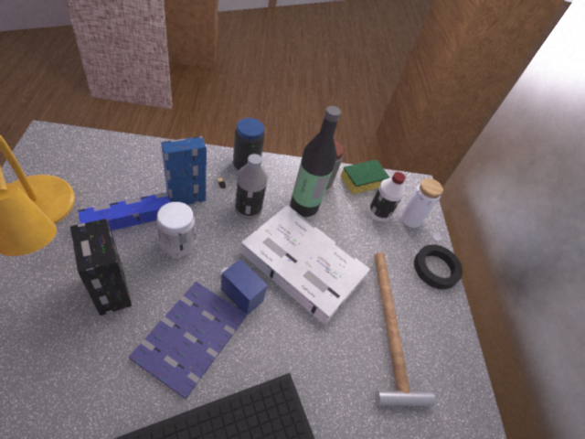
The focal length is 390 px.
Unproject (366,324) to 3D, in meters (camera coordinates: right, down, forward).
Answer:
(0.159, 0.226, 0.847)

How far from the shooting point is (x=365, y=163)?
110.4cm

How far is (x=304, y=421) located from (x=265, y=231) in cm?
39.5

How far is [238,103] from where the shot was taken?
248.9 centimetres

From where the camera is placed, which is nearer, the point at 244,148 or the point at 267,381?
the point at 267,381

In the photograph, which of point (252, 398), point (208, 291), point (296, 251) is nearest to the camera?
point (252, 398)

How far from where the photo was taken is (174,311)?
78.1 cm

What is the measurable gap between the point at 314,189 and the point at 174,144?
327 mm

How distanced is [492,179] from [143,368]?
90.3cm

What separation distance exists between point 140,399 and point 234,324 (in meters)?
0.208

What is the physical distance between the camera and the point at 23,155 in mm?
963

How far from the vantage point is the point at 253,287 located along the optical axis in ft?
2.536

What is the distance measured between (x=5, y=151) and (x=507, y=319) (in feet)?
3.543

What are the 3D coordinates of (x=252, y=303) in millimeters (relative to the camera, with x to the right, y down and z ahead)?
(-79, 167, 783)

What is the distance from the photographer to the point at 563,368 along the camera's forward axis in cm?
71.9

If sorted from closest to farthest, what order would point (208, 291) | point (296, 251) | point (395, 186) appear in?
point (208, 291) → point (296, 251) → point (395, 186)

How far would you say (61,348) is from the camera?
0.713 m

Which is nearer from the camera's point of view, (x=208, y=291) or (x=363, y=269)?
(x=208, y=291)

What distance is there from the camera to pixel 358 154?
2.396 meters

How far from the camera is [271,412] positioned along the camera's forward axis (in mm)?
692

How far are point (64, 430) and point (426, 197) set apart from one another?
33.73 inches

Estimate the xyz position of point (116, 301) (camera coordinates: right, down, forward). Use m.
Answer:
(-0.333, 0.155, 0.743)
